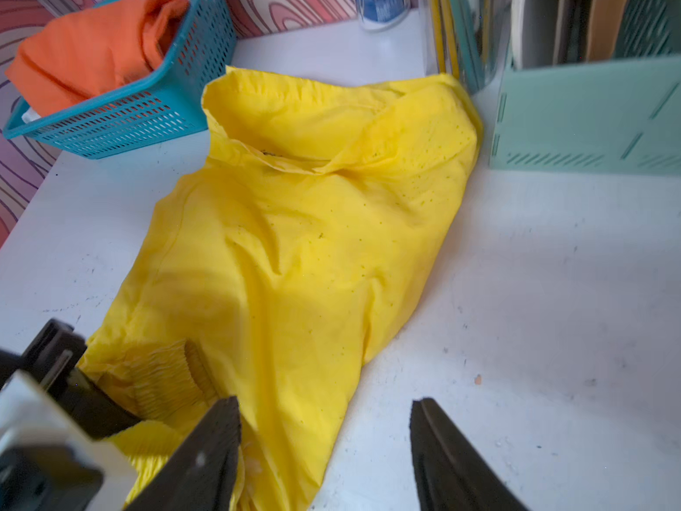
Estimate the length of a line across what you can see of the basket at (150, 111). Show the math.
Physical size ≈ 33.7 cm
Edges: (61, 149), (234, 30)
Apparent size = √((234 − 61)² + (149 − 30)²) = 210 px
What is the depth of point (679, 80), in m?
0.153
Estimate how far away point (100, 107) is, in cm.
39.0
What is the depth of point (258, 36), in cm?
48.8
